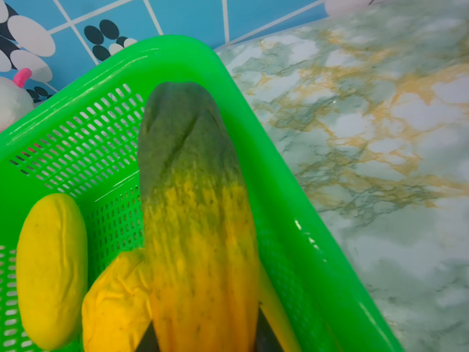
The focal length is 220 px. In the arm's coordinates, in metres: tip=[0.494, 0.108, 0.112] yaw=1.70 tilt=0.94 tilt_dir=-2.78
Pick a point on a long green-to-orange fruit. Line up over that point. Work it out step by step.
Long green-to-orange fruit: pixel (196, 212)
Going straight down, the gripper lands at: (239, 302)
Gap right in the image: about 0.012 m (measured in the arm's xy plane; from this camera angle, the point appears left of the landing spot)
Gap up in the image: about 0.026 m
Image right, in the arm's axes = (cos(yaw), sin(yaw)) = (cos(1.70), sin(1.70)) = (-0.129, 0.992)
Image up, in the arm's axes = (-sin(yaw), cos(yaw)) = (-0.992, -0.129)
Move = gap right * image right + gap up * image up = 0.012 * (-0.129, 0.992) + 0.026 * (-0.992, -0.129) = (-0.027, 0.009) m
Goal = tip + move = (0.494, 0.108) + (-0.027, 0.009) = (0.467, 0.117) m
Length of the move = sqrt((-0.027)^2 + 0.009^2) = 0.028 m
Lined up already (within 0.02 m)? 0.028 >= 0.02, so no
